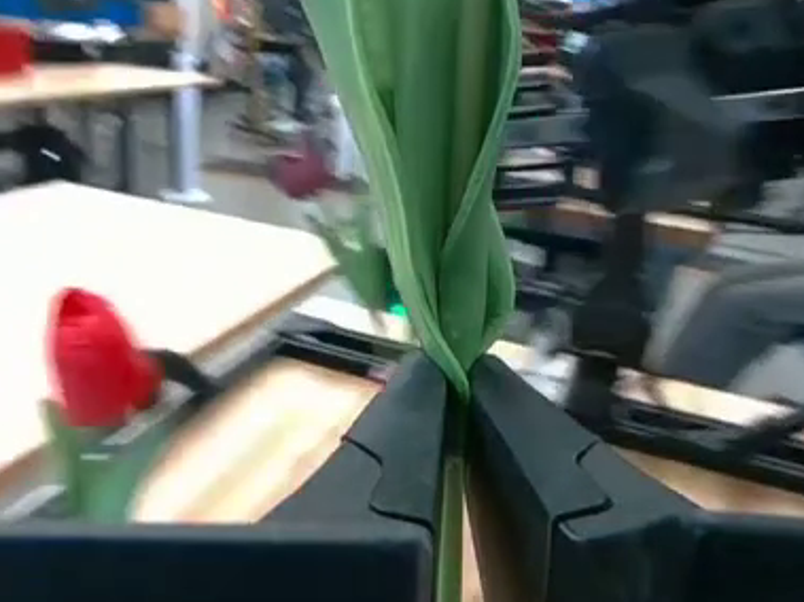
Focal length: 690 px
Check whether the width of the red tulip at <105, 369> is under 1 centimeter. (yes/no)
no
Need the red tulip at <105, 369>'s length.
4 centimeters
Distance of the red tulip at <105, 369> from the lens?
22 centimeters
